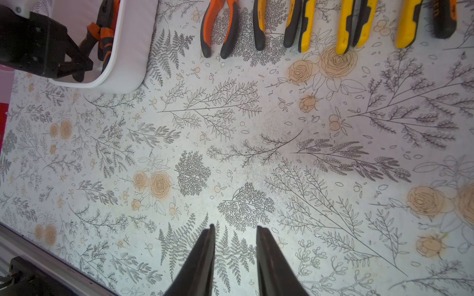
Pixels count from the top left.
Input: Tell me if the fingertips are on the left or right side of the orange-and-black pliers at x=211, y=13 as seen in the image.
Output: right
Input: For a robot that picked up the white storage box at x=120, y=78, which way would it carry it to reach the orange-and-black pliers at x=211, y=13, left or right in the frame?
Output: right
Input: Which direction in the image, down or up, should the white storage box at x=120, y=78 be moved toward the orange-and-black pliers at x=211, y=13?
Output: up
